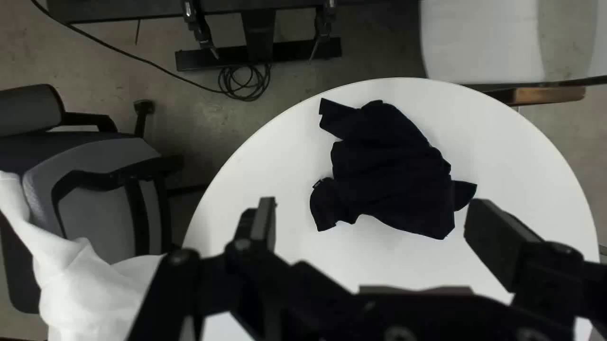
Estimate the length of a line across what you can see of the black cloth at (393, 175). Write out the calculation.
Actual size ≈ 21.6 cm
Edges: (390, 226), (398, 110)
Size in pixels = √((398 - 390)² + (226 - 110)²) = 116 px
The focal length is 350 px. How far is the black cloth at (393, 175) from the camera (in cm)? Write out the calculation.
Distance from the camera = focal length × actual size / size in pixels = 350 × 21.6 / 116 = 65.2 cm
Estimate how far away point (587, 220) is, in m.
0.735
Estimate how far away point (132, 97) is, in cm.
144.4
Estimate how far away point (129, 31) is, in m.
1.412
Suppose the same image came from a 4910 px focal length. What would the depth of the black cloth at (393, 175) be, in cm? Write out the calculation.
Distance from the camera = focal length × actual size / size in pixels = 4910 × 21.6 / 116 = 914.3 cm
